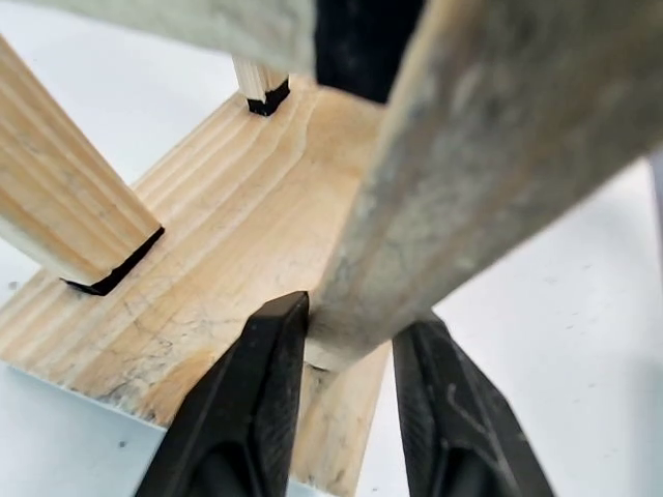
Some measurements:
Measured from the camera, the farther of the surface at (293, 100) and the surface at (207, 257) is the surface at (293, 100).
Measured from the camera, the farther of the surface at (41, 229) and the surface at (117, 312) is the surface at (117, 312).
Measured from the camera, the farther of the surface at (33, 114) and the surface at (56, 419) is the surface at (56, 419).
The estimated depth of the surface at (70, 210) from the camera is 0.108 meters.
